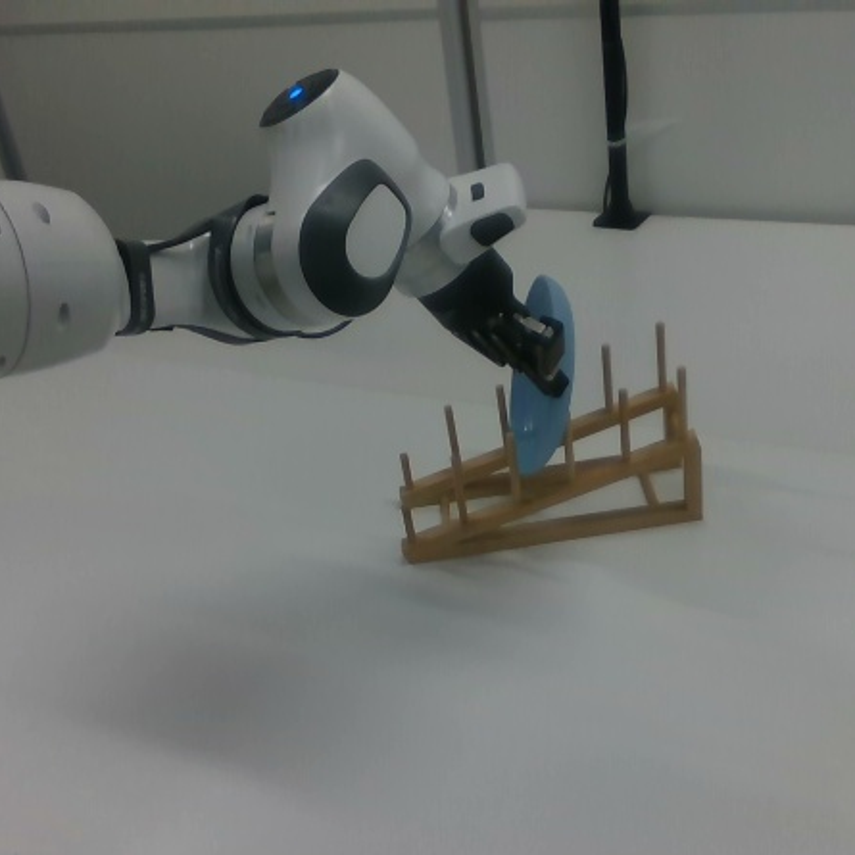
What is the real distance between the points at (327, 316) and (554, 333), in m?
0.216
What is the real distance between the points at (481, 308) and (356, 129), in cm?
18.3
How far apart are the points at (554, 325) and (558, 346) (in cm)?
2.8
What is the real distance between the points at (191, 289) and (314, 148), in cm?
13.8
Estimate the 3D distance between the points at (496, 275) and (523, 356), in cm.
8.7
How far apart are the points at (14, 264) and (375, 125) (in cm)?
31.7
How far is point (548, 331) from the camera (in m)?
0.953
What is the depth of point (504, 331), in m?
0.973
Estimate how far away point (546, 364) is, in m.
0.982
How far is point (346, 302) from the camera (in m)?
0.814
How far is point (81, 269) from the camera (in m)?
0.641
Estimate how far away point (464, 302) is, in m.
0.933
